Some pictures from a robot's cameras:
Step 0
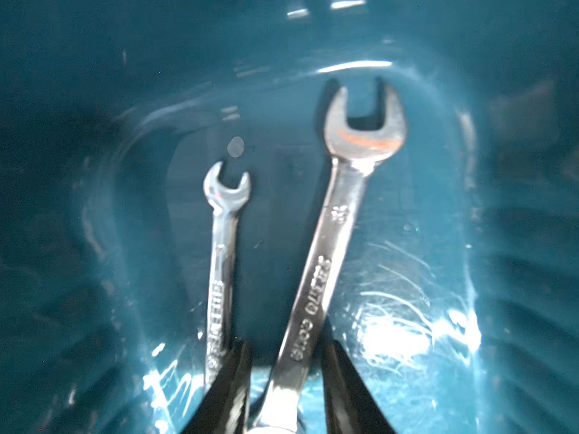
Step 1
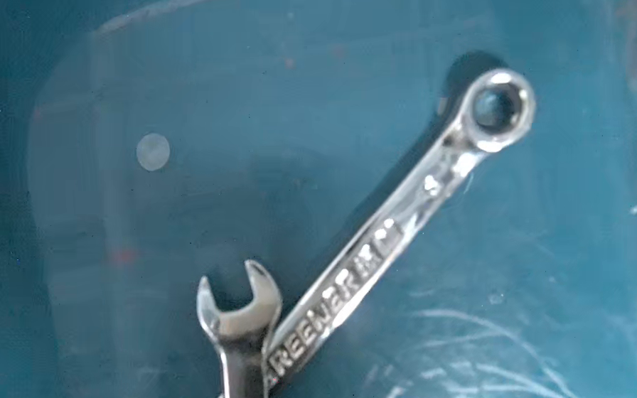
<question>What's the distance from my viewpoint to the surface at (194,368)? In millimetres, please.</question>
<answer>Roughly 82 millimetres from the viewpoint.</answer>
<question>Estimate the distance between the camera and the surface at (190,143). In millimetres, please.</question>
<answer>It's about 84 millimetres away.</answer>
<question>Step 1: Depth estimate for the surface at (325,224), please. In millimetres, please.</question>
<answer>I'd say 84 millimetres.</answer>
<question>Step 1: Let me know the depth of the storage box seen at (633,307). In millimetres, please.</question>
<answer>87 millimetres, roughly.</answer>
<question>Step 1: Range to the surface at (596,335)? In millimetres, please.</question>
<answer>87 millimetres.</answer>
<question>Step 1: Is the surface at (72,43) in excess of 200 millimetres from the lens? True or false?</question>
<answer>False.</answer>
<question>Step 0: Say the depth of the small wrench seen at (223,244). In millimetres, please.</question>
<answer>The depth is 91 millimetres.</answer>
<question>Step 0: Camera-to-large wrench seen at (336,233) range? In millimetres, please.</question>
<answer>Somewhere near 86 millimetres.</answer>
